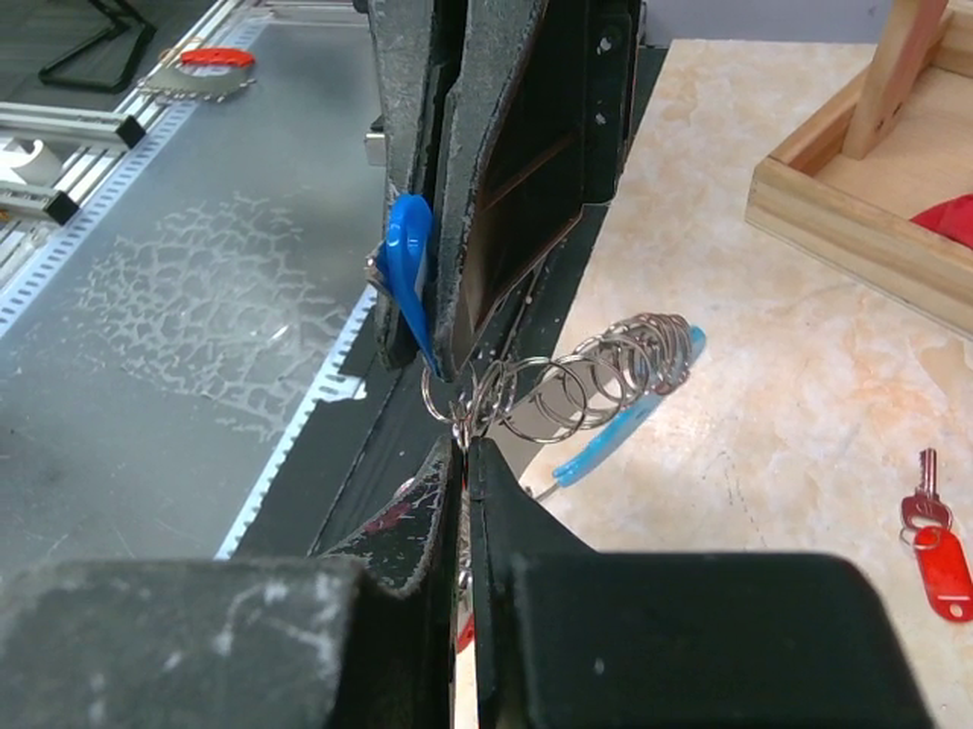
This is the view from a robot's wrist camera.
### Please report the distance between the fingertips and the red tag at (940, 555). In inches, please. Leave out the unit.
12.2

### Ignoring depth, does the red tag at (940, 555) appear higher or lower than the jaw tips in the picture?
lower

